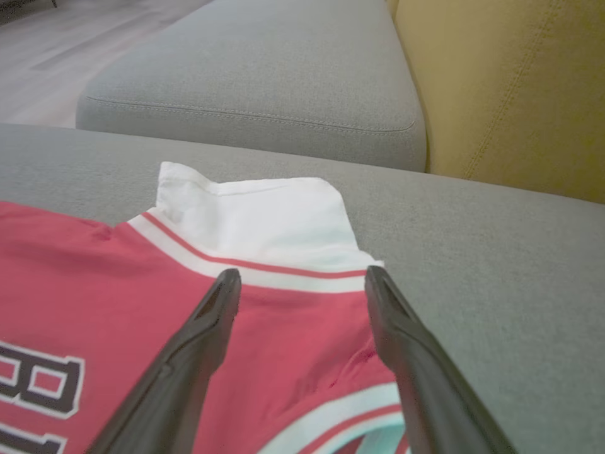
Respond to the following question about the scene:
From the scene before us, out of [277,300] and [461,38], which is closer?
[277,300]

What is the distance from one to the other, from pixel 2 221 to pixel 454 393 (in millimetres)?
255

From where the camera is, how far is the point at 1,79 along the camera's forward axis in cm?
135.6

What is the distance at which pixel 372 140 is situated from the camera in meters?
0.452

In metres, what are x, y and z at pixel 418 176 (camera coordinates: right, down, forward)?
(0.106, -0.046, 0.291)

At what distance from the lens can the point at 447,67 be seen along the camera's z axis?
48.8 cm

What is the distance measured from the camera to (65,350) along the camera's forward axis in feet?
0.454

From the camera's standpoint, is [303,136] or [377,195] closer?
[377,195]

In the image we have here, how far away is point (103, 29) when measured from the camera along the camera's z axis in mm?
1961

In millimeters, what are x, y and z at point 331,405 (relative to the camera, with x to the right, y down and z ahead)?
(12, 75, 124)

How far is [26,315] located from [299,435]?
0.488ft

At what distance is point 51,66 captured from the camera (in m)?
1.479

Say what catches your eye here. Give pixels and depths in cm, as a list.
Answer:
- yellow cushion [524,95]: 34.1 cm
- grey cushion [273,82]: 47.9 cm

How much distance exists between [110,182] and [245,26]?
1.808 feet

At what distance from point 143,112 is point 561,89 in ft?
1.693

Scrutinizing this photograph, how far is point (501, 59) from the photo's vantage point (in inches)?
13.82

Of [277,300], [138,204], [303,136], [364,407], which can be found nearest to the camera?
[364,407]

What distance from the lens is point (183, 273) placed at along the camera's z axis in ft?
0.564
